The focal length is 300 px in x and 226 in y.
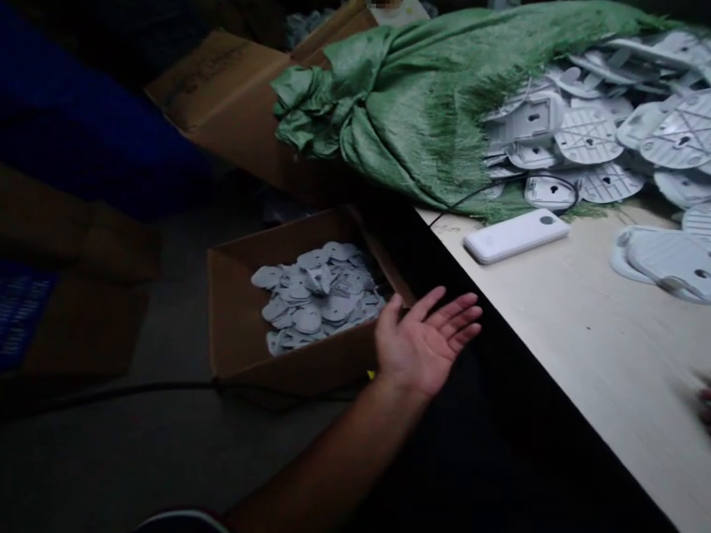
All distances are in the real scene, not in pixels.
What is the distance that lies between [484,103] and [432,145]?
0.354ft

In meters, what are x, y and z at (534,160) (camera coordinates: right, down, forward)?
(0.284, -0.224, 0.414)

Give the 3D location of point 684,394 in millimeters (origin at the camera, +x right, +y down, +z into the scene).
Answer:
(337, 176, 269)

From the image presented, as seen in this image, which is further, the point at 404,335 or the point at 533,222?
the point at 533,222

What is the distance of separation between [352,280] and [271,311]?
369mm

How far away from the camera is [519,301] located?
37.6 cm

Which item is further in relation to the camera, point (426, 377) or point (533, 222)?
point (533, 222)

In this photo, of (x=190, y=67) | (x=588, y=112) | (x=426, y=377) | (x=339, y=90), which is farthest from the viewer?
(x=190, y=67)

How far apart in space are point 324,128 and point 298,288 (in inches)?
31.64

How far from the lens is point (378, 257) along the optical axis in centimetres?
91.0

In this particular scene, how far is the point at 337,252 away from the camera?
4.135 feet

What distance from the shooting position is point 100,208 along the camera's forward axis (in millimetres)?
1565

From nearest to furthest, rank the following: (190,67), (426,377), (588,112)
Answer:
1. (426,377)
2. (588,112)
3. (190,67)

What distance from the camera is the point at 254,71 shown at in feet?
2.372

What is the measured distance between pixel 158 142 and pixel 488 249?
6.207 ft

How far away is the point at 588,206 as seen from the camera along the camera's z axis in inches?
16.32

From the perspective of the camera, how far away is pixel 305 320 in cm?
117.8

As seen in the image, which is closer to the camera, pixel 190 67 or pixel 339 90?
pixel 339 90

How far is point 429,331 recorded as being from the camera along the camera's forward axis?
14.29 inches

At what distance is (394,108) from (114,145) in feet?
5.636

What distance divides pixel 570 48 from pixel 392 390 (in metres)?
0.652

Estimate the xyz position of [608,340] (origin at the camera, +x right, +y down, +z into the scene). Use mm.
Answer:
(300, 118, 319)

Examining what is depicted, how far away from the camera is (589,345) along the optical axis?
32.3 centimetres
